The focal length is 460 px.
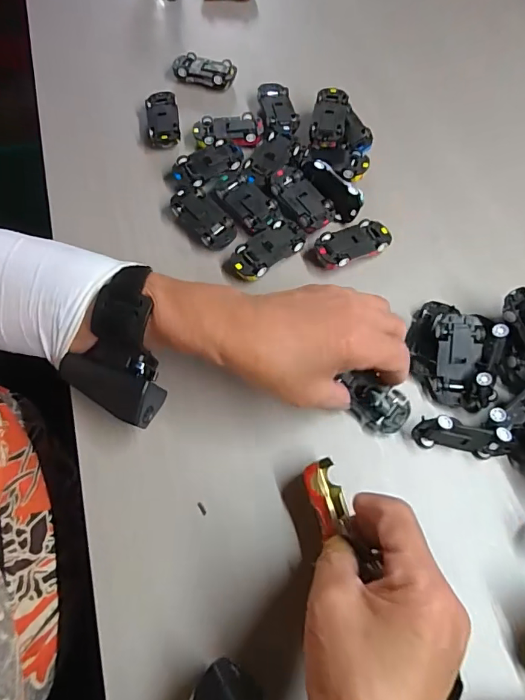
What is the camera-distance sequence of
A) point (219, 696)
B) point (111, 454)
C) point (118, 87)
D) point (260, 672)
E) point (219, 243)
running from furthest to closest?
point (118, 87)
point (219, 243)
point (111, 454)
point (260, 672)
point (219, 696)

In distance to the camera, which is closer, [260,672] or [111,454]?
[260,672]

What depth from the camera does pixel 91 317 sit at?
0.285 metres

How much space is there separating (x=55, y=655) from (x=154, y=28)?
584 millimetres

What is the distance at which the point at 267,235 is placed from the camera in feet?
1.224

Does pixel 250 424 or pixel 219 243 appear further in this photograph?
pixel 219 243

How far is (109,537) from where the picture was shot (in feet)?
0.991

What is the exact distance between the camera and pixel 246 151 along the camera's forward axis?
0.410 metres

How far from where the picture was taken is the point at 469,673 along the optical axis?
1.015 ft

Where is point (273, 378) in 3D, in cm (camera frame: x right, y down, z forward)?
(0.4, 1.4, 27.7)

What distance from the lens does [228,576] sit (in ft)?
0.990

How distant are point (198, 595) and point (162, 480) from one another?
0.070 m

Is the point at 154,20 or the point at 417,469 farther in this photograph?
the point at 154,20

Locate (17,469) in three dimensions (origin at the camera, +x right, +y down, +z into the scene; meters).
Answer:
(-0.186, 0.086, 0.347)

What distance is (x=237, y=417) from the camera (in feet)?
1.097

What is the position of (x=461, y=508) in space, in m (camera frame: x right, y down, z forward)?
(0.132, 0.103, 0.339)

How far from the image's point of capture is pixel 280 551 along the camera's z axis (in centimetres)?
31.4

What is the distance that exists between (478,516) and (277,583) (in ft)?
0.471

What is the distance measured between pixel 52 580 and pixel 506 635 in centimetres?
29.8

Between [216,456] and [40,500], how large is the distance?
5.55 inches

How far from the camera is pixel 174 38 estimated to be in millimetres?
458

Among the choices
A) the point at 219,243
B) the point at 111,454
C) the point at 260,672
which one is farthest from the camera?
the point at 219,243

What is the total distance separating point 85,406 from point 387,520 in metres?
0.201
